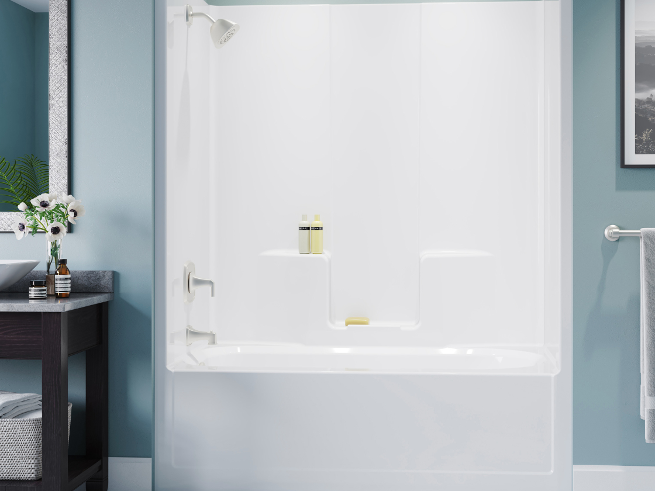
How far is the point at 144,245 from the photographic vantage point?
2256mm

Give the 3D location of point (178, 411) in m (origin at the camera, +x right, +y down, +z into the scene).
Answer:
(-0.54, 0.60, 2.28)

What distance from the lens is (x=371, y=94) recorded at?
2817 millimetres

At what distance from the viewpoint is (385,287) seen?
283 cm

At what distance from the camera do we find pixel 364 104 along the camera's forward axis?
2821 mm

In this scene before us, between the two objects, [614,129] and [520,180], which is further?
[520,180]

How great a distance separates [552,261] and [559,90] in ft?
1.98

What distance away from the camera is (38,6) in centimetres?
229

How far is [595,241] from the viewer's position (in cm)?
211

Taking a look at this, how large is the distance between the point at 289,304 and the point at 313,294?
0.39ft

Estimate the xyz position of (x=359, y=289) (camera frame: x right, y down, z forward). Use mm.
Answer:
(147, 199, 2847)

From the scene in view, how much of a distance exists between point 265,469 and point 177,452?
1.07ft

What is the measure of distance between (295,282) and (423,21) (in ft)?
4.24

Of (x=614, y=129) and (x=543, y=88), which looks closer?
(x=614, y=129)

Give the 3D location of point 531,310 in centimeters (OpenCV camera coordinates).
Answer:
(89, 28, 269)

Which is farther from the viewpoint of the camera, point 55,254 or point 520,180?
point 520,180

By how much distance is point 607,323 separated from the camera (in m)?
2.10

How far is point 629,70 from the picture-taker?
2067 mm

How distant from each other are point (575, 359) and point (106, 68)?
194 centimetres

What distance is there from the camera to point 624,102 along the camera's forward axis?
6.78 feet

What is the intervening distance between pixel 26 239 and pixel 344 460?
1394 mm
